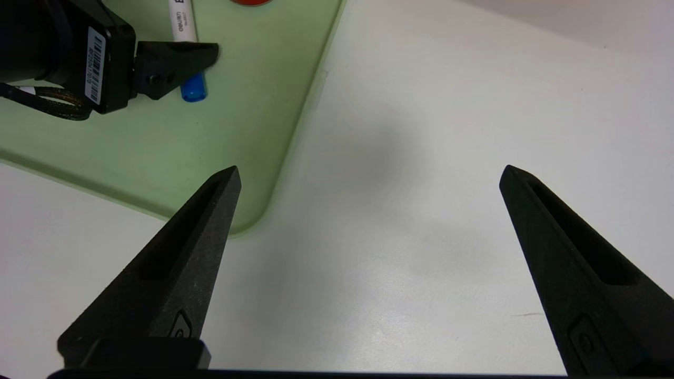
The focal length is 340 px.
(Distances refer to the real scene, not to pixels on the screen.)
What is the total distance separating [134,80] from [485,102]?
23.5 cm

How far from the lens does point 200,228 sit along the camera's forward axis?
8.7cm

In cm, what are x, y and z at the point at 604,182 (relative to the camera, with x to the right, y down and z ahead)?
(19.5, -0.7, 24.9)

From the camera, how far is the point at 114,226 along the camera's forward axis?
24.4cm

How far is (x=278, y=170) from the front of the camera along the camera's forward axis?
0.809ft

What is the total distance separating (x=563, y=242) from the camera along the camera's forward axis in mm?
82

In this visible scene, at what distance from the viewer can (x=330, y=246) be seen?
0.801ft

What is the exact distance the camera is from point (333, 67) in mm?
253

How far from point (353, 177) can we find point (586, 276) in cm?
18.2

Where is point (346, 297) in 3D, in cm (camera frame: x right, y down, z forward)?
(0.5, 7.5, 24.2)

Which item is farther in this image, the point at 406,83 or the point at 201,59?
the point at 406,83

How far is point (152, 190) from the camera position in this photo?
245 millimetres

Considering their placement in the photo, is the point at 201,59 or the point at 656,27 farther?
the point at 656,27

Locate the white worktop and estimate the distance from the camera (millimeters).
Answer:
[447,158], 249 millimeters

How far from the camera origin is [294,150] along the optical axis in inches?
9.78

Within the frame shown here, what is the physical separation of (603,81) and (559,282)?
247 millimetres

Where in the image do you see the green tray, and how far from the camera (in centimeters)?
(252, 136), 24.8 centimeters

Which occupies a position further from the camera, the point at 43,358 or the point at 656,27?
the point at 656,27
